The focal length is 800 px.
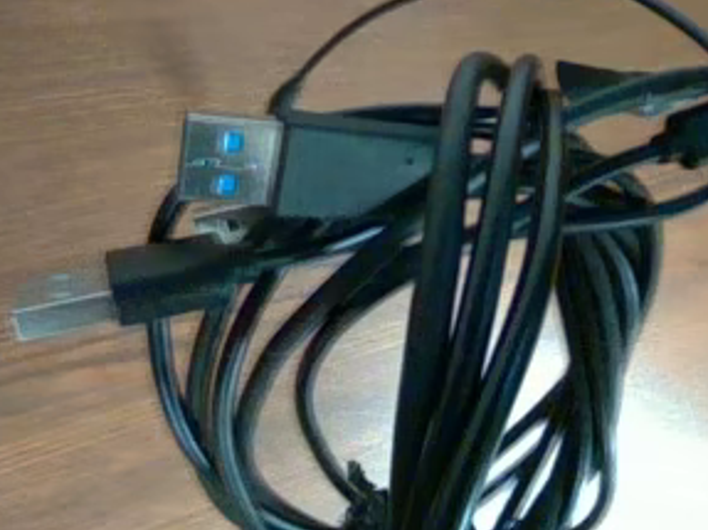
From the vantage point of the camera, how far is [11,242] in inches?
12.47

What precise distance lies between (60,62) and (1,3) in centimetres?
2.9

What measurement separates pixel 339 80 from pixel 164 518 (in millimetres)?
209

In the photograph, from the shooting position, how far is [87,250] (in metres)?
0.33

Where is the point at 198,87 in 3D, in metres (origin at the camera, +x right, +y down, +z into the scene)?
(-0.066, -0.076, 0.349)

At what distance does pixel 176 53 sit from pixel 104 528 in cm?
19.7

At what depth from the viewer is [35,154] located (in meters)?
0.32

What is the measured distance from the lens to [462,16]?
410 millimetres

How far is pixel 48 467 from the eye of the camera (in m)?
0.32

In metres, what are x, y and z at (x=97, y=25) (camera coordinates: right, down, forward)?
(-0.102, -0.097, 0.331)

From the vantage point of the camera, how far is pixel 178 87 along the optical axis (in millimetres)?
345

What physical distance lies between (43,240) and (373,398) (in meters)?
0.16

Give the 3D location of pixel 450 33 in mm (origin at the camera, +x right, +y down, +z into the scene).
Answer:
(50, -119, 407)

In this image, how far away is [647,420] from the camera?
467 mm

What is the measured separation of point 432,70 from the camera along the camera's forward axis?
1.318 ft

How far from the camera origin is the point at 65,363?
325 millimetres
